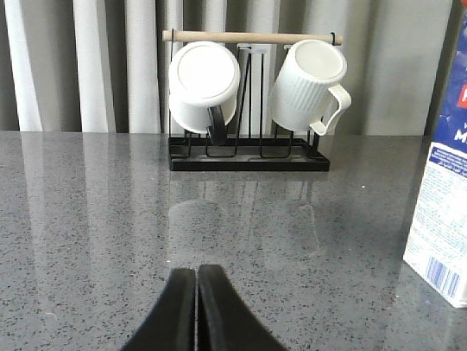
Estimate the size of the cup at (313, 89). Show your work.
Actual span ~ 11.7 cm
Edges: (295, 131), (332, 47)
Span in pixels = sqrt((332 - 295)**2 + (131 - 47)**2) = 92 px
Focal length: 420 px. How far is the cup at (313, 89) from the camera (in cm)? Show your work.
Distance from the camera = focal length * actual span / span in pixels = 420 * 11.7 / 92 = 53.4 cm
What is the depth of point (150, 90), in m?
0.732
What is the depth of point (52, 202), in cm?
46.4
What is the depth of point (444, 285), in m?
0.324
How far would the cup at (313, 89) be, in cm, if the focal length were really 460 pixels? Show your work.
Distance from the camera = focal length * actual span / span in pixels = 460 * 11.7 / 92 = 58.5 cm
